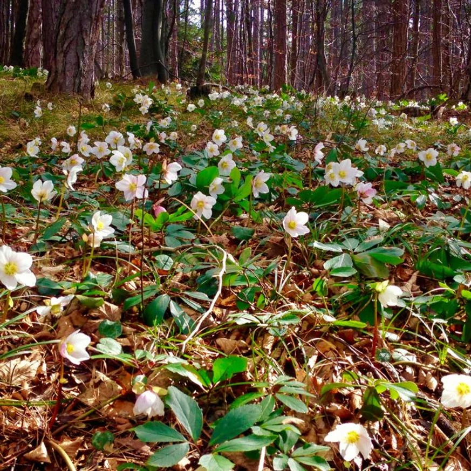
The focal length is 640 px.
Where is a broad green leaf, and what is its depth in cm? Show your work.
Location: (246, 443)
Endpoints: (215, 449), (275, 438)
Apparent span = √((275 - 215)² + (449 - 438)²) = 61 px
Real span ≈ 8.4 cm
Distance = focal length · real span / apparent span = 640 · 8.4 / 61 = 88.1 cm
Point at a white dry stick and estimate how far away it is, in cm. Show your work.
Location: (212, 301)
Endpoints: (182, 353), (226, 252)
Apparent span = √((226 - 182)² + (353 - 252)²) = 110 px
Real span ≈ 19.6 cm
Distance = focal length · real span / apparent span = 640 · 19.6 / 110 = 114.0 cm
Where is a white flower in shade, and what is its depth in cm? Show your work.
Location: (351, 440)
Endpoints: (329, 431), (371, 449)
Apparent span = √((371 - 329)² + (449 - 431)²) = 46 px
Real span ≈ 6.8 cm
Distance = focal length · real span / apparent span = 640 · 6.8 / 46 = 94.6 cm
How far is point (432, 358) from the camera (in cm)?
123.4
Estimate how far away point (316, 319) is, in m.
1.275
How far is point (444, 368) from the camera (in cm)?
120.8
